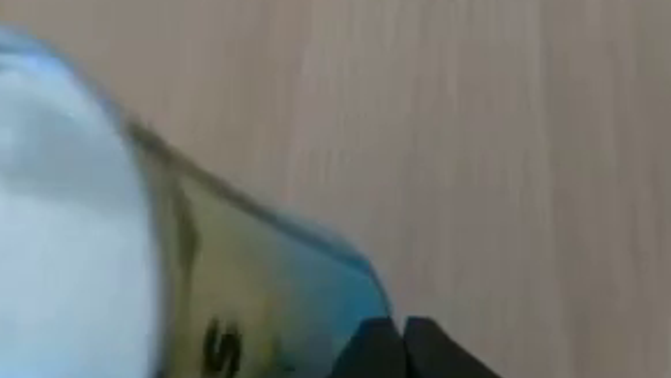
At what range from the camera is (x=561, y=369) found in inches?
5.63

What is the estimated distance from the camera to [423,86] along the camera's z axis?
0.547 feet

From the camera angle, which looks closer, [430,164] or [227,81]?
[430,164]

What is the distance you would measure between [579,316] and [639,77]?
0.050 metres

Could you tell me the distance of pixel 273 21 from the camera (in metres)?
0.183

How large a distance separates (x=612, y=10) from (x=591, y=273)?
0.181ft

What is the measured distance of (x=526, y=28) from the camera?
0.162 meters

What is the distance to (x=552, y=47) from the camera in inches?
6.29

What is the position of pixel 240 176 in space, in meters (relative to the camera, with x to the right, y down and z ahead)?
(-0.022, -0.003, 0.176)

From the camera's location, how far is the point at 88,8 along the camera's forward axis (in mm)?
203

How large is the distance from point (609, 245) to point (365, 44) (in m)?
0.070

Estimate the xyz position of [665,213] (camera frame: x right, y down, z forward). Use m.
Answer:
(0.064, 0.005, 0.144)

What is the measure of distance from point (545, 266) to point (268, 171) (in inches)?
2.58

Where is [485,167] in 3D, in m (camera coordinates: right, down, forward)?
(0.032, -0.004, 0.158)

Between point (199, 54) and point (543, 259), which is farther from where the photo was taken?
point (199, 54)

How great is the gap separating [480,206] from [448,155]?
0.044ft

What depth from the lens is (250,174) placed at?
17.5 centimetres

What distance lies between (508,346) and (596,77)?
0.058 m

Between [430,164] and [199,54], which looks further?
[199,54]

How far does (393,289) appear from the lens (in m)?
0.158

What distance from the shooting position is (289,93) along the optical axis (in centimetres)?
17.7
